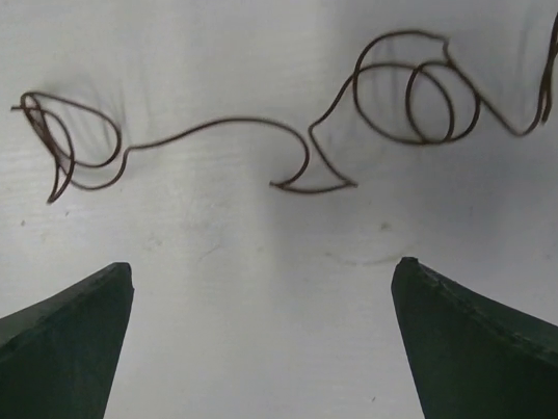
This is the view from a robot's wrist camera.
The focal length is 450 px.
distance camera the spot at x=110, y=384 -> About 0.125 m
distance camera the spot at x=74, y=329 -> About 0.102 m
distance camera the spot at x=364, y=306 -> About 0.223 m
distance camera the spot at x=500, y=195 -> About 0.197 m
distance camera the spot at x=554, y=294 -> About 0.205 m
